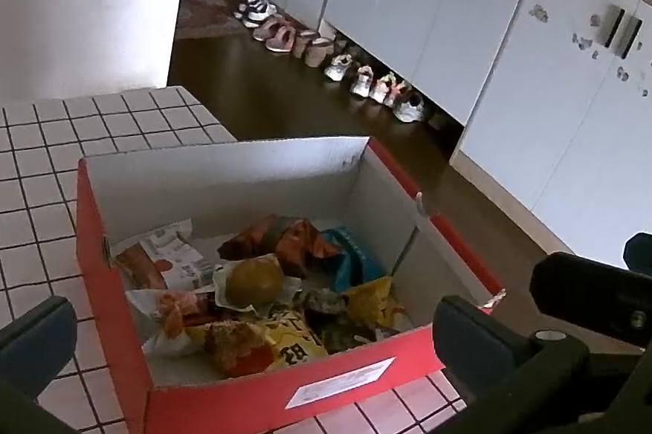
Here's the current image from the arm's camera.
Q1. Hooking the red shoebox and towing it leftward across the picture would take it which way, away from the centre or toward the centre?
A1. away from the centre

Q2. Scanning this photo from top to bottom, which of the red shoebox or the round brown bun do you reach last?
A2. the red shoebox

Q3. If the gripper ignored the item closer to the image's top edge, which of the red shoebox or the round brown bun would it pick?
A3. the red shoebox

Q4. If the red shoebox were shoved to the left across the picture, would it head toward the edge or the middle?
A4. the edge

